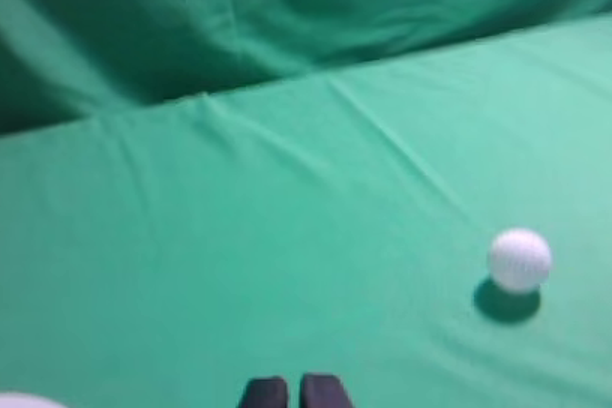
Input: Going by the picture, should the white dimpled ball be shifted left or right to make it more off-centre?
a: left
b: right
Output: b
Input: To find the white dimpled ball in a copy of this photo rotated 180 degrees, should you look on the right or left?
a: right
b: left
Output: b
